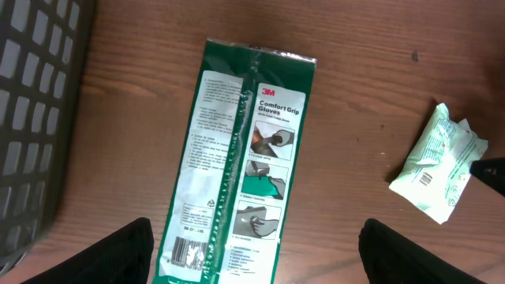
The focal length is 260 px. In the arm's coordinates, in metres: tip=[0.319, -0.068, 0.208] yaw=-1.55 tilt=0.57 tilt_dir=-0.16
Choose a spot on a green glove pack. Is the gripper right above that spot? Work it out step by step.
Green glove pack: at (219, 248)
Where the gripper would land: (233, 189)
Gap right in the image ≈ -0.013 m
Gap up in the image ≈ -0.064 m
Image right, in the arm's axes = (cos(yaw), sin(yaw)) = (cos(-1.55), sin(-1.55)) = (0.021, -1.000)
Image up, in the arm's axes = (-sin(yaw), cos(yaw)) = (1.000, 0.021)
Move = gap right · image right + gap up · image up = -0.013 · (0.021, -1.000) + (-0.064) · (1.000, 0.021) = (-0.064, 0.012) m
Target = tip + move = (0.319, -0.068) + (-0.064, 0.012) = (0.255, -0.056) m
Distance to move = √((-0.064)² + 0.012²) = 0.065 m
Lined up (within 0.02 m)? 0.065 ≥ 0.02, so no
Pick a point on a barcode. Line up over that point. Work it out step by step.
Barcode: at (188, 252)
Where the gripper would land: (233, 189)
Gap right in the image ≈ -0.047 m
Gap up in the image ≈ -0.067 m
Image right, in the arm's axes = (cos(yaw), sin(yaw)) = (cos(-1.55), sin(-1.55)) = (0.021, -1.000)
Image up, in the arm's axes = (-sin(yaw), cos(yaw)) = (1.000, 0.021)
Move = gap right · image right + gap up · image up = -0.047 · (0.021, -1.000) + (-0.067) · (1.000, 0.021) = (-0.068, 0.046) m
Target = tip + move = (0.319, -0.068) + (-0.068, 0.046) = (0.251, -0.022) m
Distance to move = √((-0.068)² + 0.046²) = 0.082 m
Lined up before the move (within 0.02 m)? 0.082 ≥ 0.02, so no
